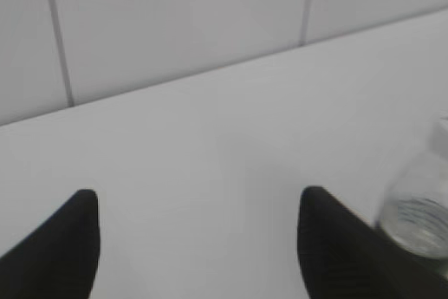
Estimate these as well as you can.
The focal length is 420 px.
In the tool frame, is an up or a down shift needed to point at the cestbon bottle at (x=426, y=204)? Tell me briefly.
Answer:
The gripper should go down.
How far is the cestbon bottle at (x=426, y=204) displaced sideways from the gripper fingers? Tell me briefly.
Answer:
156 millimetres right, approximately.
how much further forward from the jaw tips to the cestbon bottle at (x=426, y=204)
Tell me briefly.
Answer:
The cestbon bottle at (x=426, y=204): 147 millimetres.
